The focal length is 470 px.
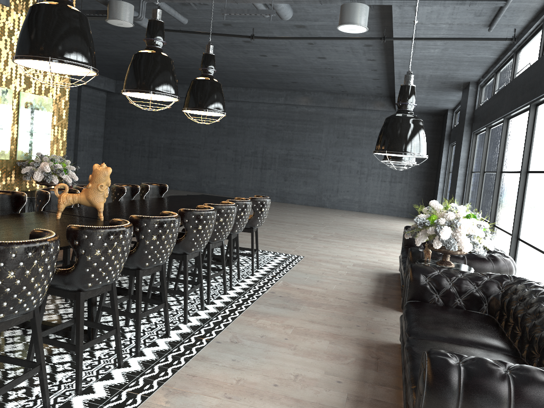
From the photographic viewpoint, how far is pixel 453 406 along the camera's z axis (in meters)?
2.11

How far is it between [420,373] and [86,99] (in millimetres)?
19202

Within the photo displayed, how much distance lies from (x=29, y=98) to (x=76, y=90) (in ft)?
39.6

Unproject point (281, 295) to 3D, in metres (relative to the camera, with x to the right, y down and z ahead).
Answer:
(0.12, 1.17, 5.74)

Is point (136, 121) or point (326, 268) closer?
point (326, 268)

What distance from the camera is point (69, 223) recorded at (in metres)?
3.97

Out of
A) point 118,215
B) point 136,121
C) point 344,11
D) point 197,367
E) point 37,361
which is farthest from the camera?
point 136,121

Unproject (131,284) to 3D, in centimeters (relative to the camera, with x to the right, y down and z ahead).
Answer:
(-124, 75, 416)

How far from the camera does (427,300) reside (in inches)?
167

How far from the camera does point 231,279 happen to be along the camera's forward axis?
19.0 feet

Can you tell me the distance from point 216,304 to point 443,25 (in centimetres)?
512

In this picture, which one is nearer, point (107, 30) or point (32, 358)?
point (32, 358)

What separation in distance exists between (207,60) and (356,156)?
12034 mm

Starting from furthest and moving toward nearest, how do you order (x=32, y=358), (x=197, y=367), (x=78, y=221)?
(x=78, y=221) > (x=197, y=367) > (x=32, y=358)

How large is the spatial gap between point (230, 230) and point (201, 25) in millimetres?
6071

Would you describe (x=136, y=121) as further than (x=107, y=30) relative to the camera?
Yes

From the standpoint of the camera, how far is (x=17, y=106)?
7.37 meters

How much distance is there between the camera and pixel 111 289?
11.0 feet

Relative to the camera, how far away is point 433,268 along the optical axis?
171 inches

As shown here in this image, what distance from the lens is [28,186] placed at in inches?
306

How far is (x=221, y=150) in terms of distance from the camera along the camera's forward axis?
19057 millimetres

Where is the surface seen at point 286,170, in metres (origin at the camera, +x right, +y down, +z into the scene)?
(0.57, -1.11, 18.41)

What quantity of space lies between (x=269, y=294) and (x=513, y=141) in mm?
4368
